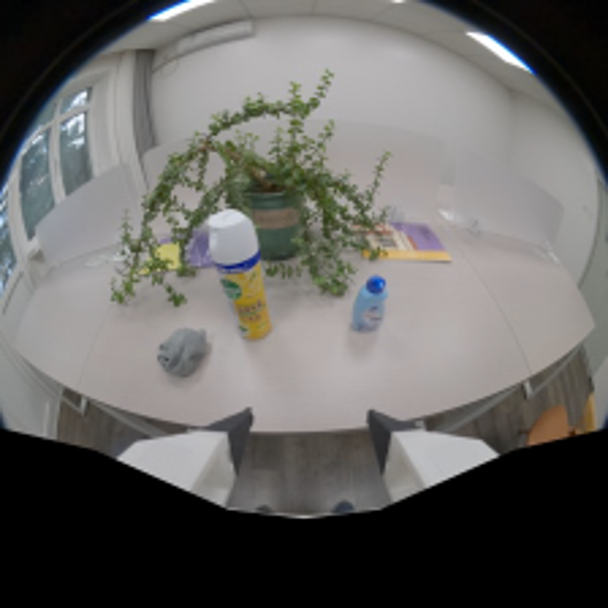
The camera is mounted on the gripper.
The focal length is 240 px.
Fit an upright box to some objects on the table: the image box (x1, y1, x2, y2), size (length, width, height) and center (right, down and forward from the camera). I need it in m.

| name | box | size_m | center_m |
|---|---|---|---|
| gray animal figurine | [157, 328, 206, 377] | [0.091, 0.061, 0.049] | [-0.195, 0.081, 0.350] |
| blue plastic bottle | [353, 274, 388, 331] | [0.050, 0.022, 0.108] | [0.105, 0.008, 0.370] |

